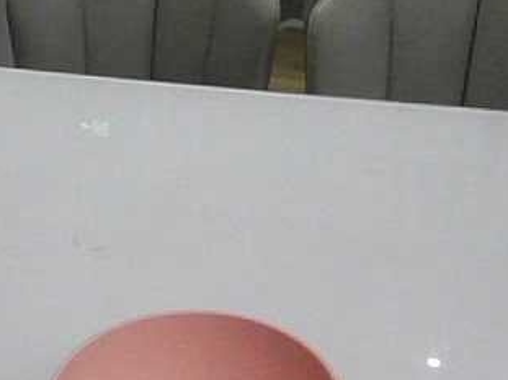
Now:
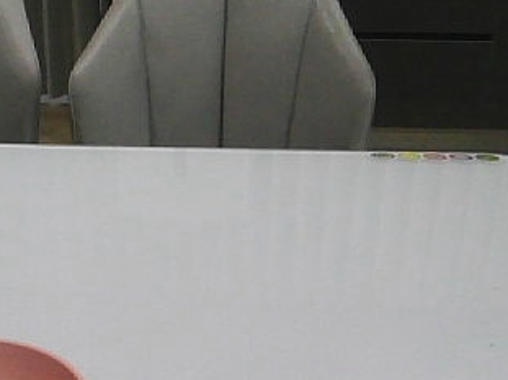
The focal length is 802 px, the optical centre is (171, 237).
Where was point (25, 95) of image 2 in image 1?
[263, 30]
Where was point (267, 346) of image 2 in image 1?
out of view
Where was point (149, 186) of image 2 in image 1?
[391, 147]
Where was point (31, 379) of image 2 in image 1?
[276, 358]
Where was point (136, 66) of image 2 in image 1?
[381, 4]
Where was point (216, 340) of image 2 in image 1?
[460, 331]
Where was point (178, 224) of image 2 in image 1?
[422, 193]
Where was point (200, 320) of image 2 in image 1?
[443, 307]
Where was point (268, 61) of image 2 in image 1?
out of view
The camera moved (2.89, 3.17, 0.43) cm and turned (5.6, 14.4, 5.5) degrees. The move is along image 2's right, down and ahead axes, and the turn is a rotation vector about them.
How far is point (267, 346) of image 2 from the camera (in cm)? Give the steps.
In image 1: out of view, so can't triangulate
Depth by eye ≈ 52.0 cm
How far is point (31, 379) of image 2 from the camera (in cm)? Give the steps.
In image 1: (276, 358)
Lens distortion: small
Corrected for the turn = (276, 358) rotated by (-5.6, -14.4, -5.5) degrees = (89, 438)
Shift in y = 438 − 379 = 59 px
Pixels from centre = 438 − 237 = 201 px
Depth = (focal length × move down − pixels from centre × move ahead) ÷ shift = (802 × 3.17 − 201 × 0.43) ÷ 59 = (2542.34 − 86.43) ÷ 59 = 2455.91 ÷ 59 = 41.6 cm
